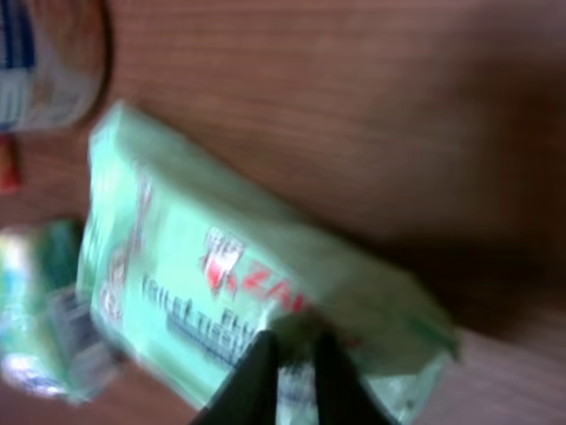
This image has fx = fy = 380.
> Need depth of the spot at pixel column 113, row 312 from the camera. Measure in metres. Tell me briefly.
The range from the camera to the spot at pixel column 113, row 312 is 0.144 m.
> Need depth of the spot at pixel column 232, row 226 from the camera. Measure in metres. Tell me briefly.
The range from the camera to the spot at pixel column 232, row 226 is 0.109 m.
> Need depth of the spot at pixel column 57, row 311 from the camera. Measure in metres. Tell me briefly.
The range from the camera to the spot at pixel column 57, row 311 is 0.159 m.
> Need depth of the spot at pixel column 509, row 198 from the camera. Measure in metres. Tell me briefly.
The range from the camera to the spot at pixel column 509, row 198 is 0.084 m.
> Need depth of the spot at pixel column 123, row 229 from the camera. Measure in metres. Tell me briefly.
The range from the camera to the spot at pixel column 123, row 229 is 0.132 m.
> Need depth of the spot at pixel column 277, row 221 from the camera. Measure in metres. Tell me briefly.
The range from the camera to the spot at pixel column 277, row 221 is 0.111 m.
